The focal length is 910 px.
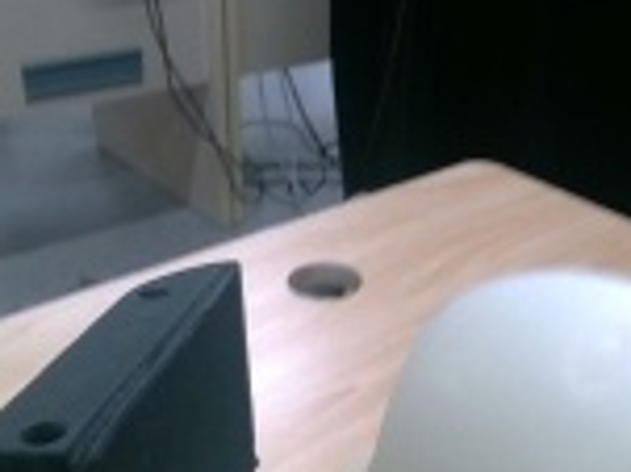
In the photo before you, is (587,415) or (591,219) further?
(591,219)

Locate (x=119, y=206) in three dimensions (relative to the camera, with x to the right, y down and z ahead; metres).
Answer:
(-0.410, -0.062, 2.059)

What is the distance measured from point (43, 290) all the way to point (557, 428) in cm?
166.7

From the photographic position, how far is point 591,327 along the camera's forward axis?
0.527 feet

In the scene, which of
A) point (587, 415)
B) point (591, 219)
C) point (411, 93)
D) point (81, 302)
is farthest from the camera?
point (411, 93)

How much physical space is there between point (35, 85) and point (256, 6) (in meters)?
0.440

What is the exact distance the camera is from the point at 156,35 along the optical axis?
1.697 metres

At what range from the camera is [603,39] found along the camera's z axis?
58.16 inches

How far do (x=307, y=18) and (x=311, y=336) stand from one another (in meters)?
1.421

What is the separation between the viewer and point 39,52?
1.607 metres

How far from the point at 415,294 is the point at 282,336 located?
0.098 metres

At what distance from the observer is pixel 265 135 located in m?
2.237

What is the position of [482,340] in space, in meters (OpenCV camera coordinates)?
(0.033, 0.020, 0.173)

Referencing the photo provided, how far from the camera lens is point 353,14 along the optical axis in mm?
1583

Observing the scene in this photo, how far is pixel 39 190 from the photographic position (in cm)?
212.2

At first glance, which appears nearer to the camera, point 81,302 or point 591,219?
point 81,302

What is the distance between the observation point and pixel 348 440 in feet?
1.530

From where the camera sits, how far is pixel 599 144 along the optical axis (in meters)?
1.538

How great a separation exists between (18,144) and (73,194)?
31.8 cm

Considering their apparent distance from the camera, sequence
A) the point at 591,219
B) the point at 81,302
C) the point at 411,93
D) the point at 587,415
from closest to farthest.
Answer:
1. the point at 587,415
2. the point at 81,302
3. the point at 591,219
4. the point at 411,93

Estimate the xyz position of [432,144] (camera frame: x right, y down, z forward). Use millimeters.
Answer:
(229, -177, 1739)

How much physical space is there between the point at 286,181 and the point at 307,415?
5.369 feet
